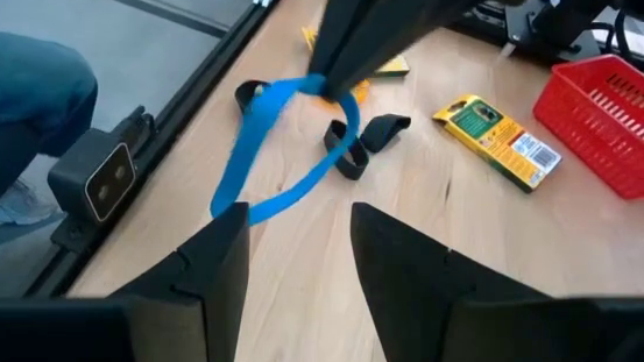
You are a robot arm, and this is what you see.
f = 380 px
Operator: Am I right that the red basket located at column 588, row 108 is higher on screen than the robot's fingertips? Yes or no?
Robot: yes
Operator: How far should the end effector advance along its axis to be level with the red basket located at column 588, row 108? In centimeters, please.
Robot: about 26.6 centimeters
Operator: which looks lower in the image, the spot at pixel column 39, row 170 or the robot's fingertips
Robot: the robot's fingertips
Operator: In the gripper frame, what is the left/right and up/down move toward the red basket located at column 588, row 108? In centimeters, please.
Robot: right by 30.3 centimeters, then down by 3.1 centimeters
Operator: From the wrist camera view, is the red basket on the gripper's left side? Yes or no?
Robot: no
